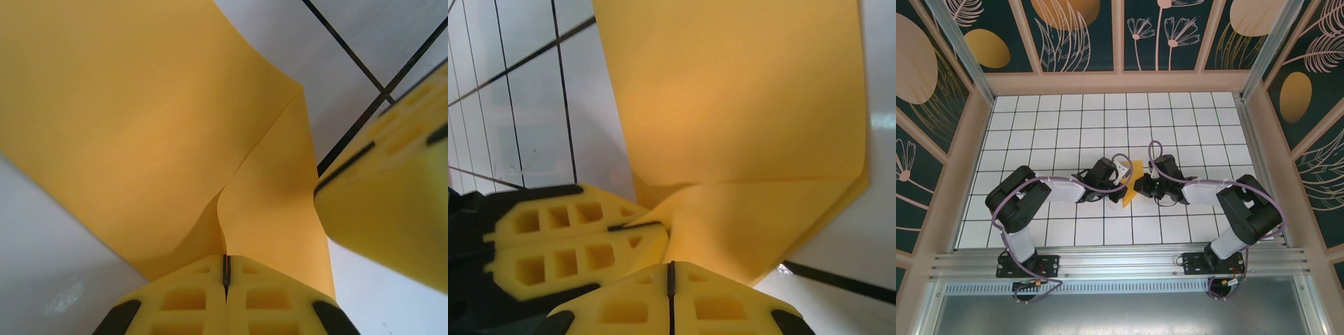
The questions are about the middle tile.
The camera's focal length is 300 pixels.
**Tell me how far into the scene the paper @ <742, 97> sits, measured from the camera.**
9.6 cm.

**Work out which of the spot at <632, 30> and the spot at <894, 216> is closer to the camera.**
The spot at <894, 216>.

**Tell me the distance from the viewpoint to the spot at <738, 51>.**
9.4 cm.

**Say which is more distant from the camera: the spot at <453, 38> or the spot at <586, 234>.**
The spot at <453, 38>.

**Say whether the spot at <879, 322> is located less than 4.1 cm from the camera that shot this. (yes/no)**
No.

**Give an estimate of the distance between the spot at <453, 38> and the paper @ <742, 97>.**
41.0 cm.

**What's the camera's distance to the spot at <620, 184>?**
15.3 cm.

